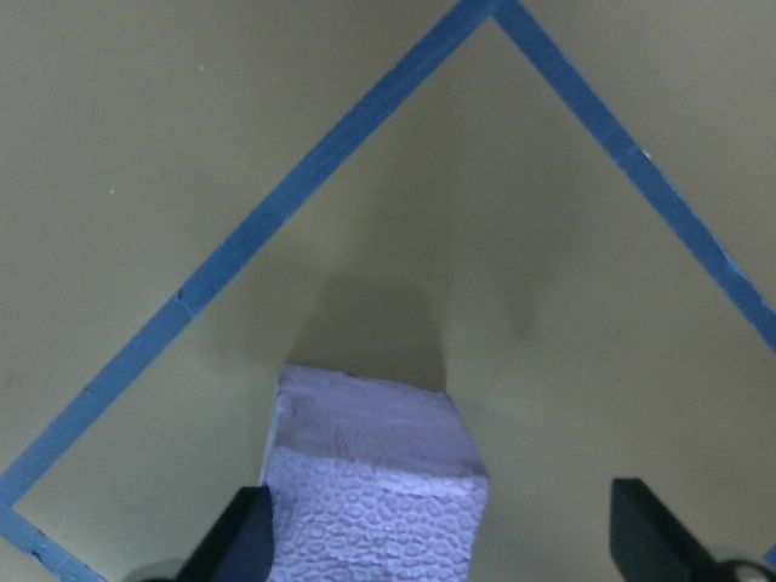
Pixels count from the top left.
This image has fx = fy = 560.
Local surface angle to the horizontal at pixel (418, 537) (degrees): 3 deg
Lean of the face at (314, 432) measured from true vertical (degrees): 2 deg
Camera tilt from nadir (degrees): 11 deg
